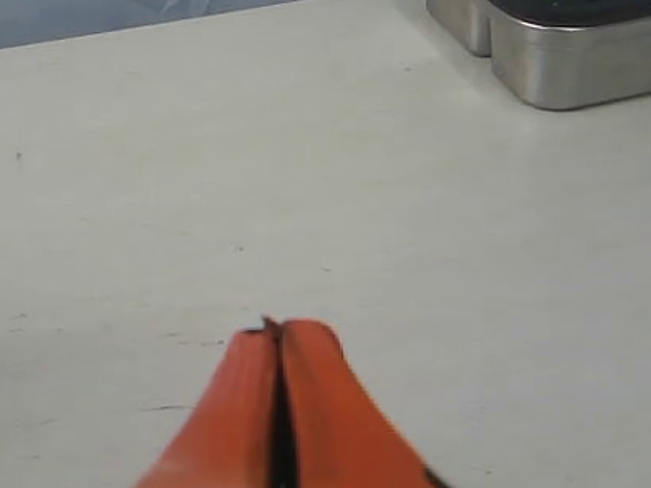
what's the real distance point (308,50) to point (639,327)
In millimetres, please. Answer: 326 millimetres
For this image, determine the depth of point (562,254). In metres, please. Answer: 0.399 metres
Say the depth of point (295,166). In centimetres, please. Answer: 46.9 centimetres
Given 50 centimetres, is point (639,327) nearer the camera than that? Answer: Yes
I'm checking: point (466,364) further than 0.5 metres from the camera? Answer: No
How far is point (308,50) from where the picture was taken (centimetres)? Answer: 58.6 centimetres
